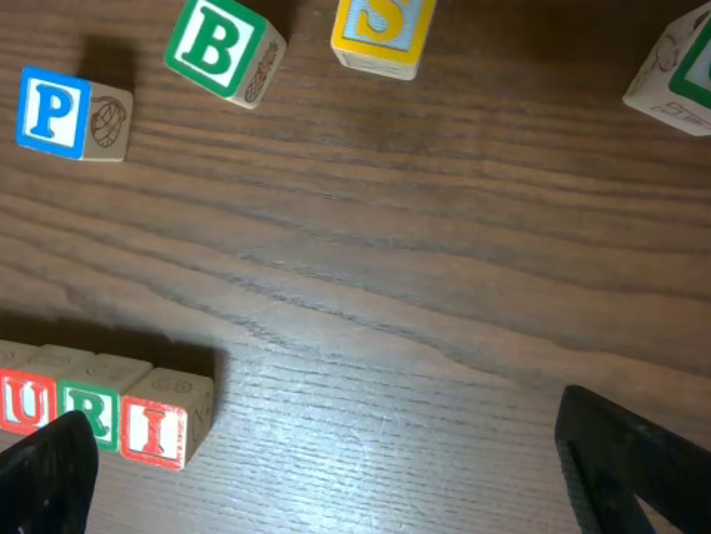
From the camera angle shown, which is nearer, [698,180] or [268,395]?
[698,180]

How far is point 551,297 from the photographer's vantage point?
199mm

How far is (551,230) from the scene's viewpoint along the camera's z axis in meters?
0.194

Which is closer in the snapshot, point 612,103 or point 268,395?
point 612,103

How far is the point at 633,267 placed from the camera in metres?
0.194

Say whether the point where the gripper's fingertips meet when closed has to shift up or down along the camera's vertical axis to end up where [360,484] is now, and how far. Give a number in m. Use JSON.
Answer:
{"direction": "down", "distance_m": 0.067}

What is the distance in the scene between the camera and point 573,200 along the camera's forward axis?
19.1 centimetres

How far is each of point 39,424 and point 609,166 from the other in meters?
0.258

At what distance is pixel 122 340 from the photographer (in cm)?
22.2

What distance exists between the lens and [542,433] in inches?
8.31

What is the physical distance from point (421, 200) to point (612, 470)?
0.129 meters

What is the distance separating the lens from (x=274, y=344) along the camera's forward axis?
215 mm

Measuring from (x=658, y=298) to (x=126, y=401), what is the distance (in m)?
0.217

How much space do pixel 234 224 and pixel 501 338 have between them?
0.122 m

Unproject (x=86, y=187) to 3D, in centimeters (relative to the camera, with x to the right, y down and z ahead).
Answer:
(-12.3, -3.6, 20.8)

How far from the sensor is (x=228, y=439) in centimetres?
22.7

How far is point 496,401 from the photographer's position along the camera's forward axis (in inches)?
8.27

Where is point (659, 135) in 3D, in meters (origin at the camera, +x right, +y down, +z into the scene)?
(0.110, -0.048, 0.184)

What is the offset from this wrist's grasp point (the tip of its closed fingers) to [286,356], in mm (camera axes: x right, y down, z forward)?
(-22, 6, 121)

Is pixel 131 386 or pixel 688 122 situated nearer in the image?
pixel 688 122

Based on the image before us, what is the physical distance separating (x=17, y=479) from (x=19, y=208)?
190 millimetres

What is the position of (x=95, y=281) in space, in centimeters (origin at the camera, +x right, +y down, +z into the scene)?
(-12.3, 0.7, 21.7)

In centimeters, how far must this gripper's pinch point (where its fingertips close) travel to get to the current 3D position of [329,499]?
15.3

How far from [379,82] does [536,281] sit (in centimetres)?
10.0

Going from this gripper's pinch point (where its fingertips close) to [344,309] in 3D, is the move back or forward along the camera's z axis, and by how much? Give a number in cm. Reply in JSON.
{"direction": "forward", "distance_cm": 11.4}
